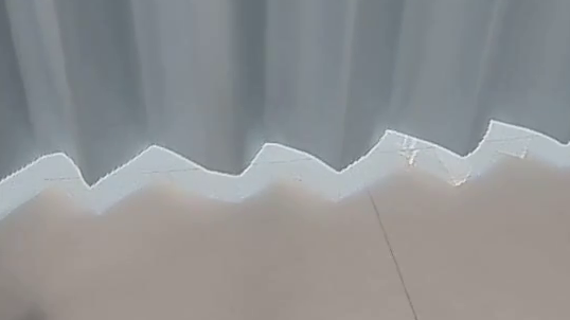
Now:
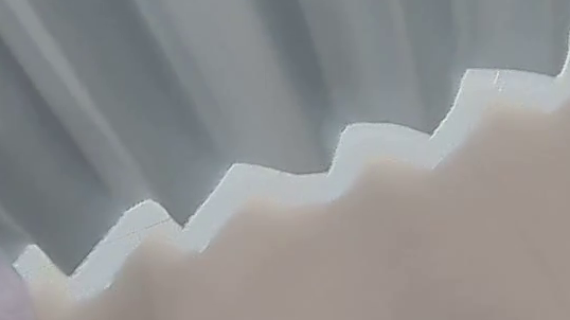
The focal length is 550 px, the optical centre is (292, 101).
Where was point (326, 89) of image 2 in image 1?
[263, 101]
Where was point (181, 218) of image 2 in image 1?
[90, 178]
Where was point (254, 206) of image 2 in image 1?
[160, 187]
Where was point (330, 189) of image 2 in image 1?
[235, 192]
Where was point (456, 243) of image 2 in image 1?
[337, 269]
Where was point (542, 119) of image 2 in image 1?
[445, 188]
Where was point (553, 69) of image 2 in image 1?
[464, 149]
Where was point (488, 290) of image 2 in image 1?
[356, 316]
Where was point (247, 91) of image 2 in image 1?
[193, 76]
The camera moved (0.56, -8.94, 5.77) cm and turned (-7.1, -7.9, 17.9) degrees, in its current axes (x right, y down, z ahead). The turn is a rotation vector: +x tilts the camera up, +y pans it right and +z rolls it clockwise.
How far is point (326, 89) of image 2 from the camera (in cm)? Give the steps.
In image 1: (263, 101)
Lens distortion: small
With the camera's turn undone = (263, 101) rotated by (7.1, 7.9, -17.9) degrees = (329, 31)
Shift in y = 31 − 89 = -58 px
Pixels from centre = 31 − 101 = -70 px
Depth = (focal length × move down − pixels from centre × move ahead) ÷ shift = (550 × (-8.94) − (-70) × 5.77) ÷ (-58) = (-4917 − (-403.9)) ÷ (-58) = -4513.1 ÷ (-58) = 77.8 cm
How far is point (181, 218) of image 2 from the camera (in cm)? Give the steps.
In image 1: (90, 178)
Lens distortion: too large to triangulate
Depth by eye ≈ 81.1 cm
